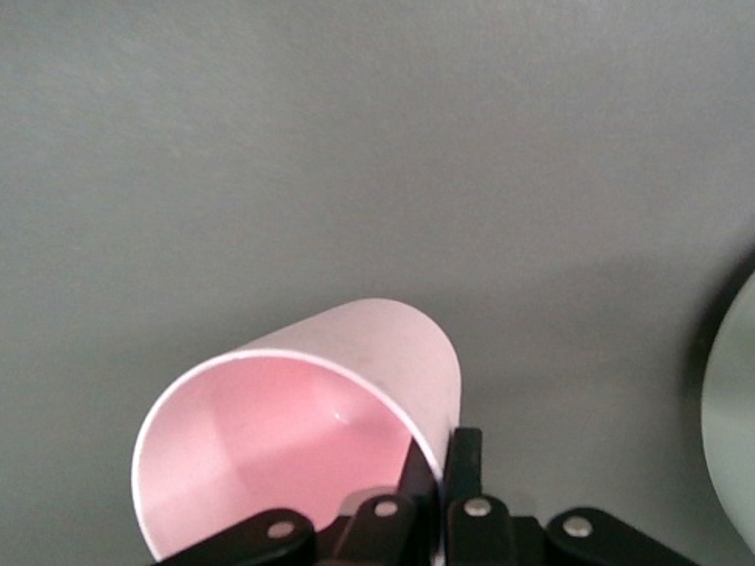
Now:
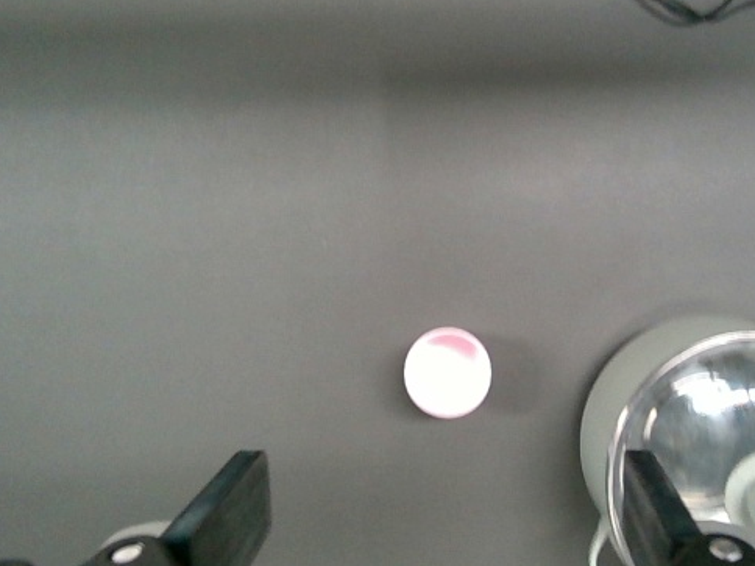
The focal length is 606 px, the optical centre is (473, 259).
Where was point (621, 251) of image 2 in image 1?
[739, 71]
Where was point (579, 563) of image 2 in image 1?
out of view
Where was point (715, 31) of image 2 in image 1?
out of view
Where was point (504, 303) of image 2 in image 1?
[529, 207]
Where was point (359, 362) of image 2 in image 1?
hidden
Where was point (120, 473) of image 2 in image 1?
out of view
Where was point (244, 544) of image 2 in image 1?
on the gripper
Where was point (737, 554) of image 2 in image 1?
on the gripper
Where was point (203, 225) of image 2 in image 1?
out of view
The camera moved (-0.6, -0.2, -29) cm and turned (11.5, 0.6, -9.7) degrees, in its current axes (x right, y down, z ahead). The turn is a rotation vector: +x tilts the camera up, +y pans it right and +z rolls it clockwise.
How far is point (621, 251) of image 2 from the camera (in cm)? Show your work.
Match in image 1: (739, 71)
Lens distortion: small
With the camera's turn undone = (739, 71) rotated by (-11.5, -0.6, 9.7) degrees = (740, 243)
Parallax in x = 740 − 621 = 119 px
Pixels from centre = 740 − 473 = 267 px
Depth = (focal length × move right − pixels from centre × move ahead) ÷ parallax = (606 × (-0.6) − 267 × (-29)) ÷ 119 = (-363.6 − (-7743)) ÷ 119 = 7379.4 ÷ 119 = 62.0 cm
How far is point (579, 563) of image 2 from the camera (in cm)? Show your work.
Match in image 1: out of view, so can't triangulate
Depth by eye ≈ 61.7 cm
